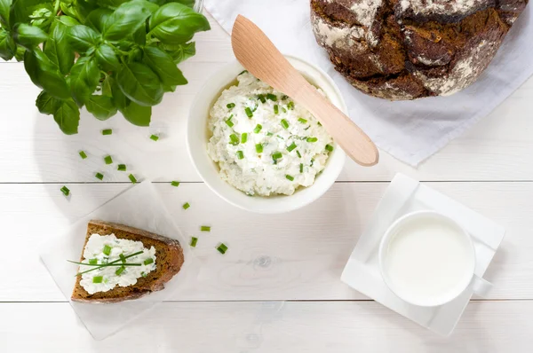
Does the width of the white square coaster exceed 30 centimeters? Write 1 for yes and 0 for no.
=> 0
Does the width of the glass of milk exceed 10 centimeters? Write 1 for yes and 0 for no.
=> 0
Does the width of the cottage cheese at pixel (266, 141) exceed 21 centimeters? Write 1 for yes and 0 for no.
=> 0
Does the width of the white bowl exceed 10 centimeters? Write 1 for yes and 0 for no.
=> 1
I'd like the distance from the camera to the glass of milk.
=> 80.9 centimeters
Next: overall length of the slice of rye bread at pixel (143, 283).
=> 10.3 centimeters
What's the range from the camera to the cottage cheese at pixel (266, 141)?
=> 77.0 centimeters
